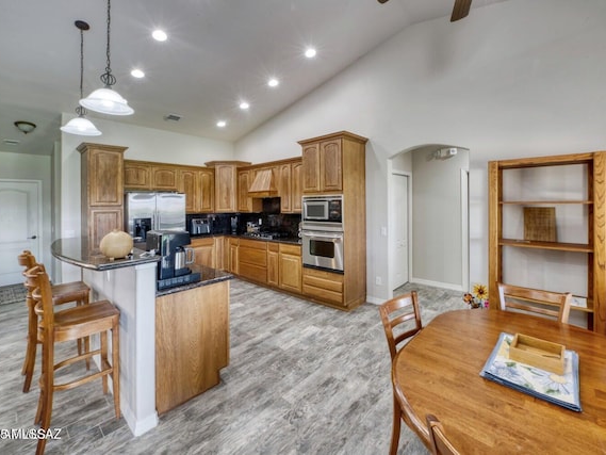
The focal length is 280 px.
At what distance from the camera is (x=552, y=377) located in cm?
117

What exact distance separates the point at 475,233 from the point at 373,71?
2812 mm

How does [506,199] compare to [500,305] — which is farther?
[506,199]

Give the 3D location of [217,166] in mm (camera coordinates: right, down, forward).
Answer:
(-1860, -1326, 6249)

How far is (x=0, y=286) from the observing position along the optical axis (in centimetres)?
570

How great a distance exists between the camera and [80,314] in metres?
2.09

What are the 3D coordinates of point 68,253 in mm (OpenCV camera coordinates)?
(-1739, 191, 2140)

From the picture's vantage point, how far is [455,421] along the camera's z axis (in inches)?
38.3

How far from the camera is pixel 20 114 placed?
14.3 ft

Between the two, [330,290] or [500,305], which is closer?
[500,305]

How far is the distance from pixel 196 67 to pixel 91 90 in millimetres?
1527

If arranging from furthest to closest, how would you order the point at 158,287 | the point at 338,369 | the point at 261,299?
the point at 261,299, the point at 338,369, the point at 158,287

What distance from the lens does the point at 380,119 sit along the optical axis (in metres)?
4.29

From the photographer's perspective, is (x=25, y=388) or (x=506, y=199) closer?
(x=25, y=388)

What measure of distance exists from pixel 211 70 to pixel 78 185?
3039mm

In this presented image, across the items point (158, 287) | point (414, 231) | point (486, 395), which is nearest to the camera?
point (486, 395)

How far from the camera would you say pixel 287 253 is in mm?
4904

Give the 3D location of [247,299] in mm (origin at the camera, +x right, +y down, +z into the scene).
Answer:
(-908, 1196, 4692)

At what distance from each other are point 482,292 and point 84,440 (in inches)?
136

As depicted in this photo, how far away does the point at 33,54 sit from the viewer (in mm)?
3254

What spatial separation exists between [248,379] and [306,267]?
2222 millimetres

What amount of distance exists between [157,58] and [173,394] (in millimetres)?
3823

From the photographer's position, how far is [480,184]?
135 inches
